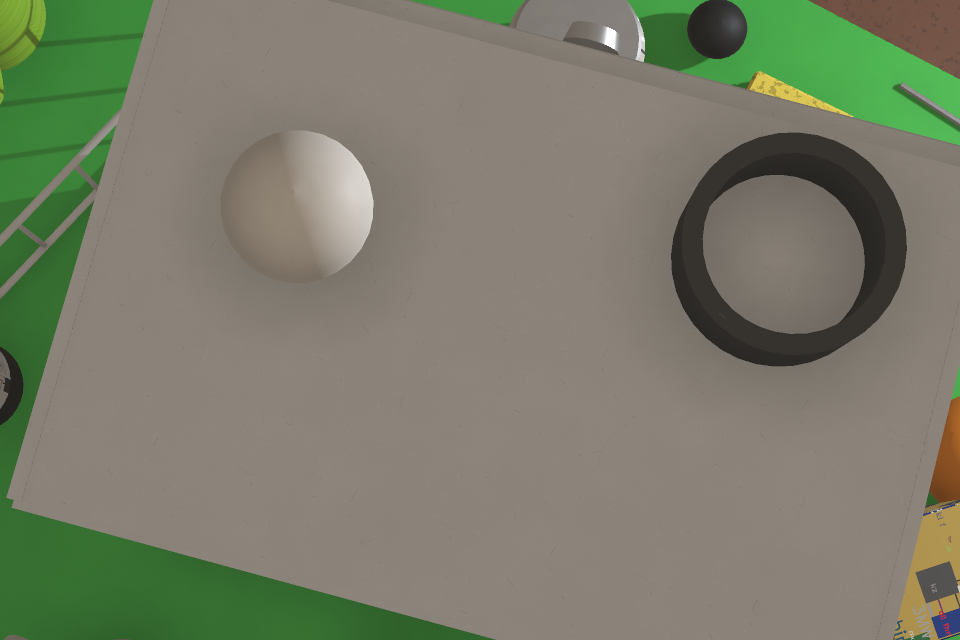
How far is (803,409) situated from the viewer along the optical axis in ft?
3.026

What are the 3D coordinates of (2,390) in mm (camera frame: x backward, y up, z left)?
(-1346, -45, 302)

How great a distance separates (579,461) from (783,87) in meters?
0.548

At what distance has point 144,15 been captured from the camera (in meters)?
1.434

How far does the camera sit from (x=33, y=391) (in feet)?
4.604

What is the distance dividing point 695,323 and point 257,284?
0.191m

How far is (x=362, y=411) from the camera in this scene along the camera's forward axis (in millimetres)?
922

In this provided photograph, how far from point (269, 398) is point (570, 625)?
0.533ft

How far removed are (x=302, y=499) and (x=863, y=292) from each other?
25.7 cm

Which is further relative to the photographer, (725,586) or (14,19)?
(14,19)

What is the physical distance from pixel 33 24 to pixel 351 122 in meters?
0.533

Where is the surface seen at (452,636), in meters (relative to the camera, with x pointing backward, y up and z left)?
(-1.384, -0.206, 0.018)

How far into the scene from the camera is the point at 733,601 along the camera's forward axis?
91.2 centimetres

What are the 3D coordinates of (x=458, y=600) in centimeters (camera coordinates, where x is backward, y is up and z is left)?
(-91.2, -12.0, 0.9)

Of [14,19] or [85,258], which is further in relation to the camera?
[14,19]

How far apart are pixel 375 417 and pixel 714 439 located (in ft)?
0.482

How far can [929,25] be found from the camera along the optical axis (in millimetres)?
2281

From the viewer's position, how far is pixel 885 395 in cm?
92.3

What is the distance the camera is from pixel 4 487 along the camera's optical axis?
139.5cm

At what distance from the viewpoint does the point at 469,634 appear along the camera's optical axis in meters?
1.384
